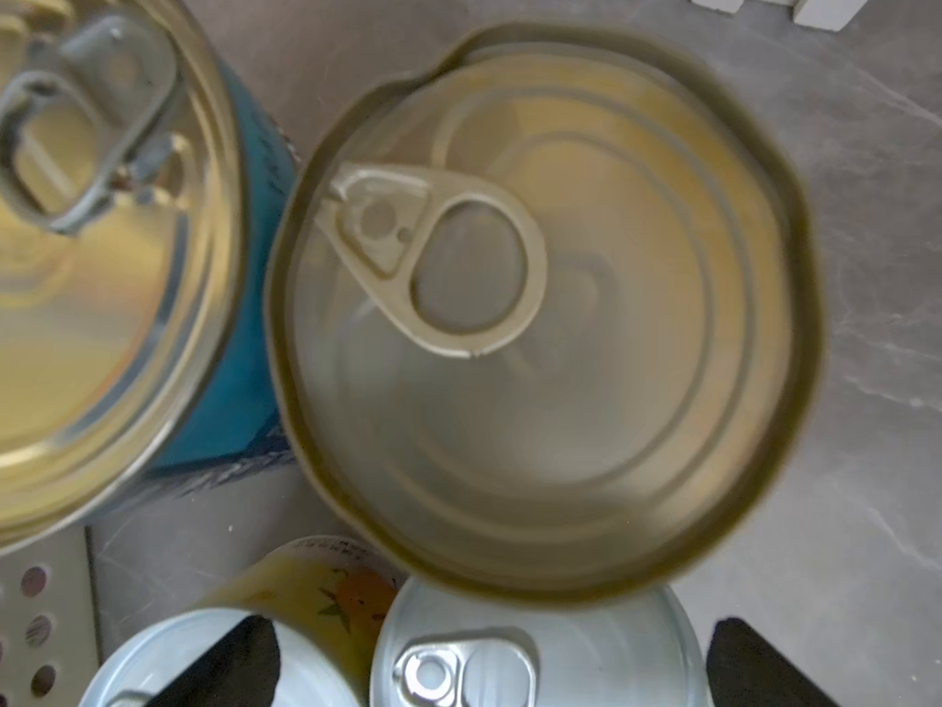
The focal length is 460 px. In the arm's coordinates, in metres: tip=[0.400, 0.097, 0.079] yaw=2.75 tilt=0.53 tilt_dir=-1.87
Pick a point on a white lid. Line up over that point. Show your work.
White lid: at (539, 685)
Spot straight below the gripper: (487, 615)
Offset right in the image ≈ 0.011 m
Offset up in the image ≈ -0.015 m
Image right, in the arm's axes = (cos(yaw), sin(yaw)) = (cos(2.75), sin(2.75)) = (-0.924, 0.382)
Image up, in the arm's axes = (-sin(yaw), cos(yaw)) = (-0.382, -0.924)
Move = offset right × image right + offset up × image up = 0.011 × (-0.924, 0.382) + (-0.015) × (-0.382, -0.924) = (-0.004, 0.018) m
New position = tip + move = (0.400, 0.097) + (-0.004, 0.018) = (0.396, 0.115) m
Distance to move = √((-0.004)² + 0.018²) = 0.018 m
Lined up before moving (within 0.02 m)? 0.018 < 0.02, so yes
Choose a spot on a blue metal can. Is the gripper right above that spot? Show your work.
Blue metal can: at (5, 249)
Spot straight below the gripper: (487, 615)
Offset right in the image ≈ -0.066 m
Offset up in the image ≈ 0.065 m
Image right, in the arm's axes = (cos(yaw), sin(yaw)) = (cos(2.75), sin(2.75)) = (-0.924, 0.382)
Image up, in the arm's axes = (-sin(yaw), cos(yaw)) = (-0.382, -0.924)
Move = offset right × image right + offset up × image up = -0.066 × (-0.924, 0.382) + 0.065 × (-0.382, -0.924) = (0.036, -0.085) m
New position = tip + move = (0.400, 0.097) + (0.036, -0.085) = (0.436, 0.012) m
Distance to move = √(0.036² + (-0.085)²) = 0.092 m
Lined up (within 0.02 m)? 0.092 ≥ 0.02, so no
